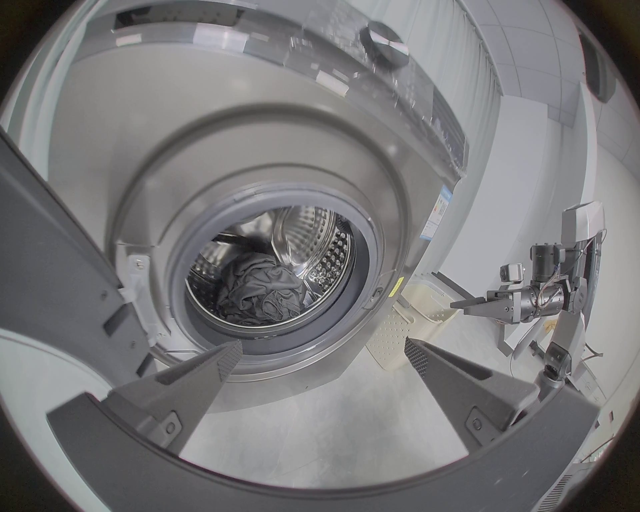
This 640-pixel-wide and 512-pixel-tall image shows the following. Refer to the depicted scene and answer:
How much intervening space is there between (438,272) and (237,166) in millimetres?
2602

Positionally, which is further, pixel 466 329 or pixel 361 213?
pixel 466 329

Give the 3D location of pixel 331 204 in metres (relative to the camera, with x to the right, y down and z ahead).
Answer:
(0.014, -0.056, 0.185)

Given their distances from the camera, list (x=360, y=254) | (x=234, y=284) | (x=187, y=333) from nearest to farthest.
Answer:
(x=187, y=333), (x=360, y=254), (x=234, y=284)

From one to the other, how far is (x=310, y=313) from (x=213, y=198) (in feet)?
1.05

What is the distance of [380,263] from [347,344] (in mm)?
243

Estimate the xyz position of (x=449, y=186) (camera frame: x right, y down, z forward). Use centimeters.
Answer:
(25.7, -13.6, 27.6)

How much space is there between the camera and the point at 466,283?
5.760 ft

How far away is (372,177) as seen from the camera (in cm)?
19.5

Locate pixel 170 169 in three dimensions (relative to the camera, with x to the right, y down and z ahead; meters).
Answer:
(-0.119, -0.069, 0.103)

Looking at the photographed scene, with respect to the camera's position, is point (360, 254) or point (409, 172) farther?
point (360, 254)

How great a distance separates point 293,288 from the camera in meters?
0.39

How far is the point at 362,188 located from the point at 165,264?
233 mm

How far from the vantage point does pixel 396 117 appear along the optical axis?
0.15 metres

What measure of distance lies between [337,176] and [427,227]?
0.23 meters

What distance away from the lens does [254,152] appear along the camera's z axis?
13.0 cm

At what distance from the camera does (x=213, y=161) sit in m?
0.12

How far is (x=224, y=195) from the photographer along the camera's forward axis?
0.14 meters

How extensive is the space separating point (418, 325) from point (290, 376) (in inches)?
18.45

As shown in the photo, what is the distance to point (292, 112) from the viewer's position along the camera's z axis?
120 mm

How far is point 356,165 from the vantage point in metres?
0.18

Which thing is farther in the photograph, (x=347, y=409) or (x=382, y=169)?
(x=347, y=409)

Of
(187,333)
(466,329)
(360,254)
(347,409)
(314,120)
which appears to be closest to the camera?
(314,120)
